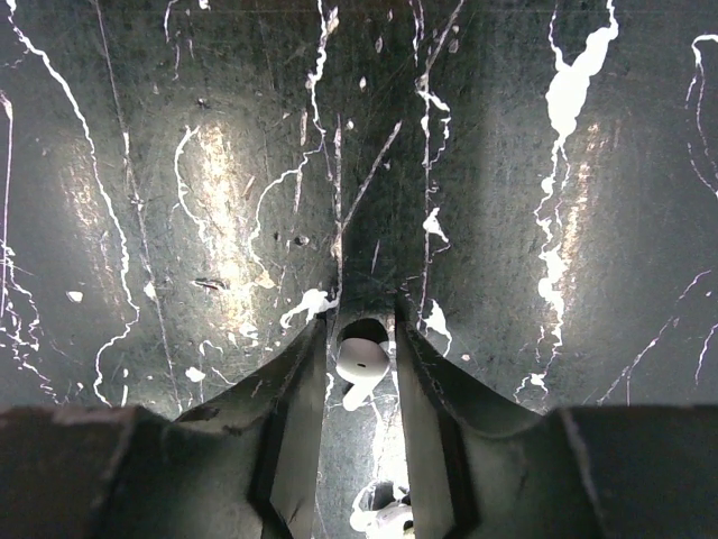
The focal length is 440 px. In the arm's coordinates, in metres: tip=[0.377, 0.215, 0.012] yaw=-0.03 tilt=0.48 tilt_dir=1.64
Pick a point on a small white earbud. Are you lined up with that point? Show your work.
Small white earbud: at (362, 364)
Where the gripper would land: (358, 331)
Gap right in the image ≈ 0.002 m
Gap up in the image ≈ -0.009 m
Image right, in the arm's axes = (cos(yaw), sin(yaw)) = (cos(-0.03), sin(-0.03)) = (1.000, -0.030)
Image up, in the arm's axes = (-sin(yaw), cos(yaw)) = (0.030, 1.000)
Move = gap right × image right + gap up × image up = 0.002 × (1.000, -0.030) + (-0.009) × (0.030, 1.000) = (0.002, -0.009) m
Target = tip + move = (0.377, 0.215) + (0.002, -0.009) = (0.379, 0.206) m
Length of the move = √(0.002² + (-0.009)²) = 0.009 m
Lined up (within 0.02 m)? 0.009 < 0.02, so yes
